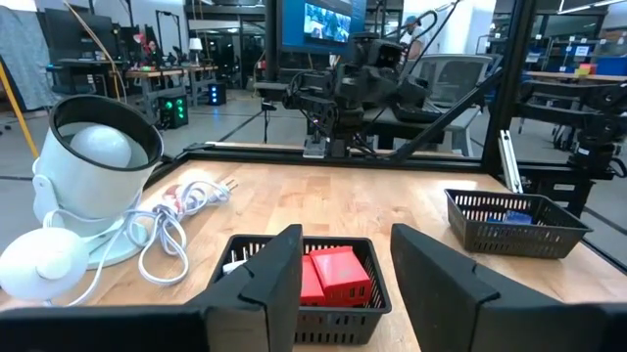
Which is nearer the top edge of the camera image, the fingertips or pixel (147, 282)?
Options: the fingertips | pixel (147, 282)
the fingertips
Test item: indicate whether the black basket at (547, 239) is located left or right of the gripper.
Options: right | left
right
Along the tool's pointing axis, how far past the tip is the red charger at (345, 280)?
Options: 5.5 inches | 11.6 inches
5.5 inches
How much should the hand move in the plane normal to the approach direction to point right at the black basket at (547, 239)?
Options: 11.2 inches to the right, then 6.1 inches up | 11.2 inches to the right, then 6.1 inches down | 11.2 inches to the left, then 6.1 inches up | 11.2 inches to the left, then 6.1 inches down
11.2 inches to the right, then 6.1 inches down
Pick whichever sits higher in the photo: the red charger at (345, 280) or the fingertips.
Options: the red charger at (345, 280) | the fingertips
the fingertips
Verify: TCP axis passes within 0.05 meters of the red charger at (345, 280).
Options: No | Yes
No
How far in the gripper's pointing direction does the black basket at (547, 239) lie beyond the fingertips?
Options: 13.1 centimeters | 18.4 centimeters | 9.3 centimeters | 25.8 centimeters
25.8 centimeters
